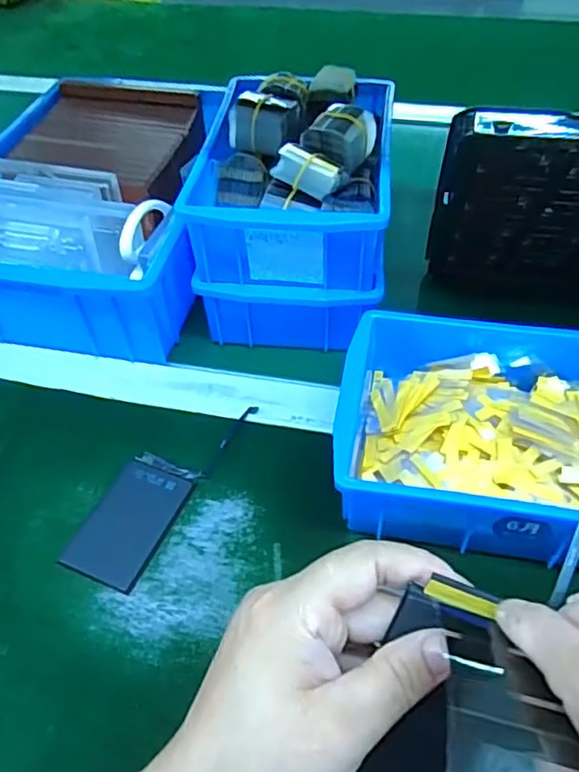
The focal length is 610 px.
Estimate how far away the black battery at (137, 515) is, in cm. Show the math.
Endpoints: (165, 461), (91, 579)
Real span ≈ 8.5 cm
Span in pixels = sqrt((165 - 91)^2 + (579 - 461)^2) = 139 px
Distance from the camera = focal length * real span / span in pixels = 610 * 8.5 / 139 = 37.3 cm
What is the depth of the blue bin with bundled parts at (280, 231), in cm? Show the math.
Endpoints: (178, 197), (389, 197)
Real span ≈ 15.3 cm
Span in pixels = 389 - 178 = 211 px
Distance from the camera = focal length * real span / span in pixels = 610 * 15.3 / 211 = 44.2 cm
